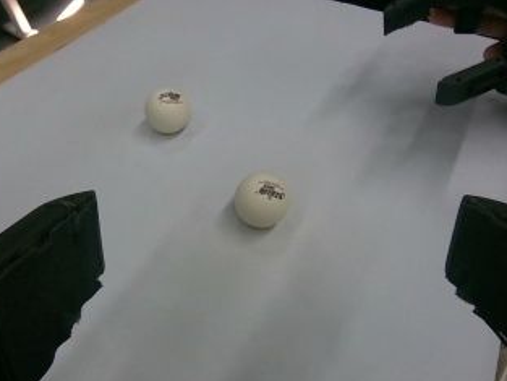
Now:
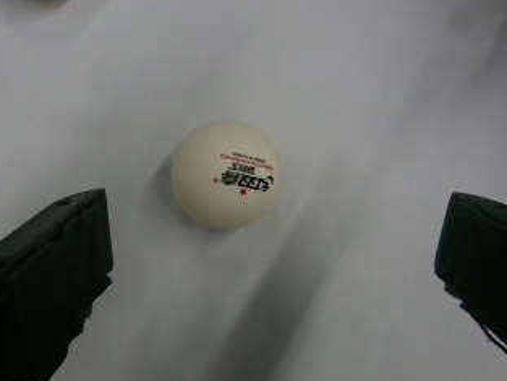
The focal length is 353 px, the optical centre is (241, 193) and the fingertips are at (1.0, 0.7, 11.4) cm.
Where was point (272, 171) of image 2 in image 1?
[284, 191]
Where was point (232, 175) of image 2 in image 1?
[264, 190]
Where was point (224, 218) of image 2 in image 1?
[261, 213]
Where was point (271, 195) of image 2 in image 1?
[285, 203]
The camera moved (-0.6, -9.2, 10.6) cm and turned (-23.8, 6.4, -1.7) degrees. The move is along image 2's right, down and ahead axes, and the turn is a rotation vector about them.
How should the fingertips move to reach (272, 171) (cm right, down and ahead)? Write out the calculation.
Same point in image 1: (284, 191)
Lens distortion: small
Without the rotation = (284, 191) rotated by (23.8, -6.4, 1.7) degrees = (248, 36)
Shift in y = 36 - 171 = -135 px
Pixels from centre = 36 - 193 = -157 px
Depth = (focal length * move down - pixels from centre * move ahead) / shift = (353 * (-9.2) - (-157) * 10.6) / (-135) = (-3247.6 - (-1664.2)) / (-135) = -1583.4 / (-135) = 11.7 cm
Right of the camera = (x - centre x) * depth / focal length = (272 - 241) * 11.7 / 353 = 1.0 cm
Down from the camera = (y - centre y) * depth / focal length = (171 - 193) * 11.7 / 353 = -0.7 cm
From the fingertips = (right, down, depth) - fingertips = (1.0, -0.7, 11.7) - (1.0, 0.7, 11.4) = (0.0, -1.4, 0.3) cm
Between the fingers? maybe
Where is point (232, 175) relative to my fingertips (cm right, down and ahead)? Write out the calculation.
Same point in image 1: (264, 190)
Lens distortion: small
Without the rotation = (264, 190) rotated by (23.8, -6.4, 1.7) degrees = (227, 34)
Shift in y = 34 - 175 = -141 px
Pixels from centre = 34 - 193 = -159 px
Depth = (focal length * move down - pixels from centre * move ahead) / shift = (353 * (-9.2) - (-159) * 10.6) / (-141) = (-3247.6 - (-1685.4)) / (-141) = -1562.2 / (-141) = 11.1 cm
Right of the camera = (x - centre x) * depth / focal length = (232 - 241) * 11.1 / 353 = -0.3 cm
Down from the camera = (y - centre y) * depth / focal length = (175 - 193) * 11.1 / 353 = -0.6 cm
From the fingertips = (right, down, depth) - fingertips = (-0.3, -0.6, 11.1) - (1.0, 0.7, 11.4) = (-1.3, -1.3, -0.3) cm
Between the fingers? maybe
